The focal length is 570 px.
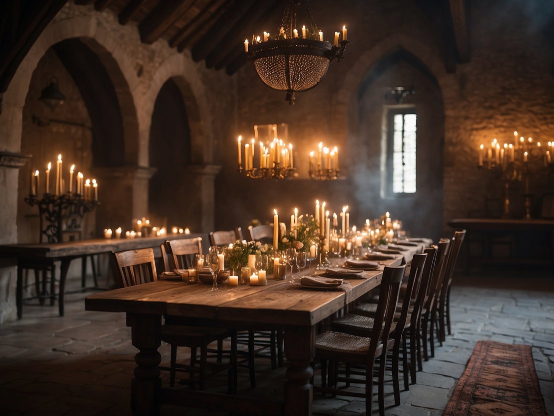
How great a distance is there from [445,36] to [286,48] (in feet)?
19.4

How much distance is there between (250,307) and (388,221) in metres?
4.05

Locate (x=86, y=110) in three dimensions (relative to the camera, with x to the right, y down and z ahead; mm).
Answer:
(-2928, -1490, 8761)

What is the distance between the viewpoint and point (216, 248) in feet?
11.1

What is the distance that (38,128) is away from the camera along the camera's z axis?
26.1ft

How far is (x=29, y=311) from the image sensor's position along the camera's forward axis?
626 centimetres

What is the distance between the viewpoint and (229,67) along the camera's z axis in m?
10.6

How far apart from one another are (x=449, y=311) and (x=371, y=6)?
238 inches

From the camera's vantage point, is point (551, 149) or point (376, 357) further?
point (551, 149)

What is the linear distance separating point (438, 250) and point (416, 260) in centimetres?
87

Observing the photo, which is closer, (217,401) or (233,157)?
(217,401)

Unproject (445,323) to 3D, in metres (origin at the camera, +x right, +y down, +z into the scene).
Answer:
(1.70, 1.17, 5.81)

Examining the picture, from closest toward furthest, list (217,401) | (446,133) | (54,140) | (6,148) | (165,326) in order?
(217,401) < (165,326) < (6,148) < (54,140) < (446,133)

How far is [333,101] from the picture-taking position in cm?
1036

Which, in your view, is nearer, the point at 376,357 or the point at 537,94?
the point at 376,357

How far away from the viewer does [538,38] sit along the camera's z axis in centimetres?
936

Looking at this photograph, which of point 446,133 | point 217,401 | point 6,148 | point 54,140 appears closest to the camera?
point 217,401

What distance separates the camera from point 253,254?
11.7 ft

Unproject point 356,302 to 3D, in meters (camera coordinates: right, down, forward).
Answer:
(0.71, 0.83, 5.07)

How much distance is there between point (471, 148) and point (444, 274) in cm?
547

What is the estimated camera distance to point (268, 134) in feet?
34.8

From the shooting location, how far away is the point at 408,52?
1019 cm

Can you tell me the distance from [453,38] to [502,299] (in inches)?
176
